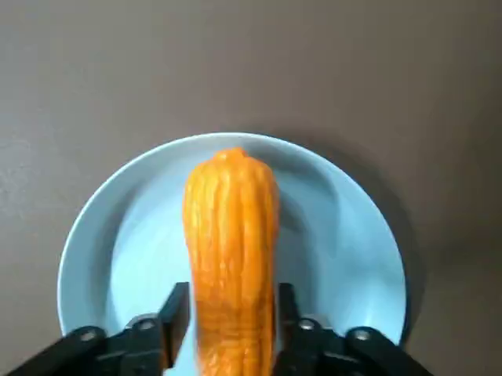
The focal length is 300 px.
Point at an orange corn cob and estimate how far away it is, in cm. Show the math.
Position in the image: (232, 235)
Edges: (190, 261), (272, 261)
Apparent size = 272 - 190 = 82 px
Actual size: about 3.5 cm
Depth = focal length * actual size / apparent size = 300 * 3.5 / 82 = 12.8 cm
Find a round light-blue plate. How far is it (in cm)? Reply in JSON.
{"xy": [344, 259], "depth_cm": 17.1}
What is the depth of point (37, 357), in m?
0.087
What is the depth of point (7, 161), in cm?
16.6
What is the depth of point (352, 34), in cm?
15.6
